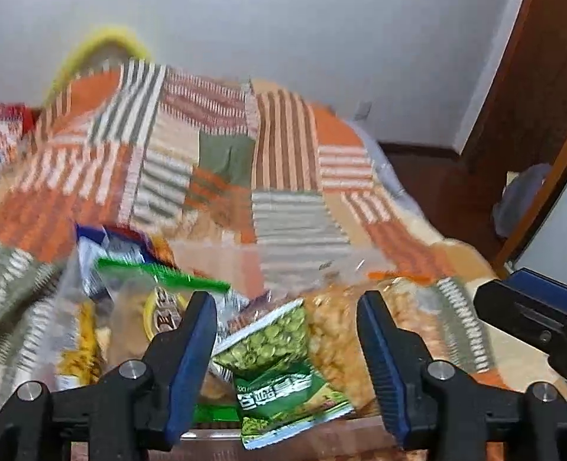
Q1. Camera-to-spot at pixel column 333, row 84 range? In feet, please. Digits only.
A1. 5.5

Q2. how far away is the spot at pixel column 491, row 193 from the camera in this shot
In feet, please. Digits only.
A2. 6.4

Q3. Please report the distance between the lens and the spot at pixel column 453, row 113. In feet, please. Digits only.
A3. 6.8

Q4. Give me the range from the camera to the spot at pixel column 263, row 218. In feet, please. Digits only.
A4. 1.8

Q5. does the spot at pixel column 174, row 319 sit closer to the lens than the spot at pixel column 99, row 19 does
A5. yes

